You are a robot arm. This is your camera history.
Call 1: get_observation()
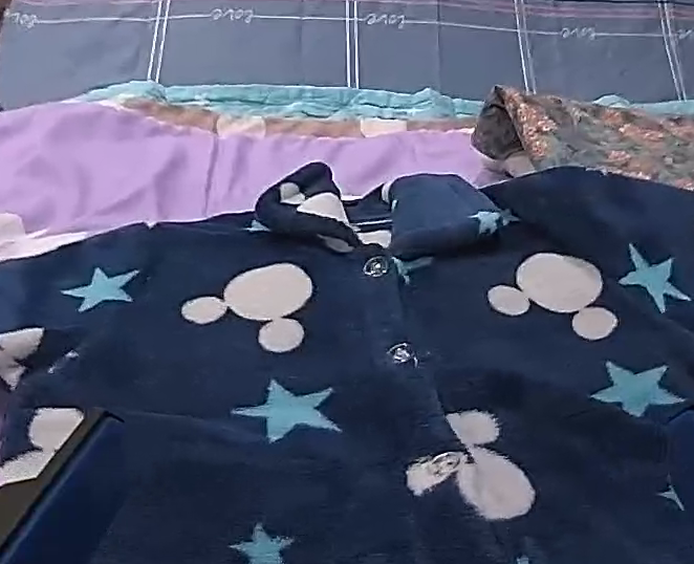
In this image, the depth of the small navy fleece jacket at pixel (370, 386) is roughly 347 millimetres.
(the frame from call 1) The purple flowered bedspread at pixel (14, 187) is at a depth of 621 millimetres.
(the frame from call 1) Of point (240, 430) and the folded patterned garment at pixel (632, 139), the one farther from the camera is the folded patterned garment at pixel (632, 139).
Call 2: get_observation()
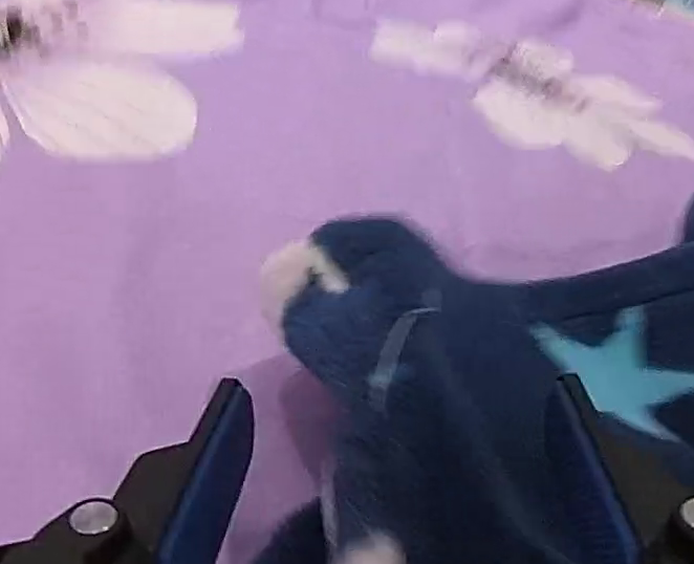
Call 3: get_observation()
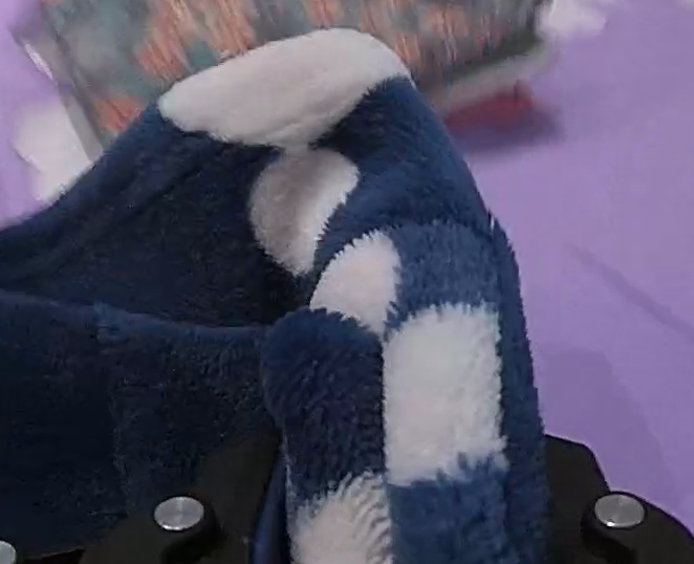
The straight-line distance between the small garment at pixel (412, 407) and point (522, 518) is 20 millimetres.
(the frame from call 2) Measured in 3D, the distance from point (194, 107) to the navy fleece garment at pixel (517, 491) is 188 millimetres.
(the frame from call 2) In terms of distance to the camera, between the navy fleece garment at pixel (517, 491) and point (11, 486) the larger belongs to point (11, 486).
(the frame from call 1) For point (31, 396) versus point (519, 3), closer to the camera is point (31, 396).
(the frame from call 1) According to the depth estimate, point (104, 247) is 459 millimetres from the camera.
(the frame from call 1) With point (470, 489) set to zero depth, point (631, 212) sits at 172 millimetres.
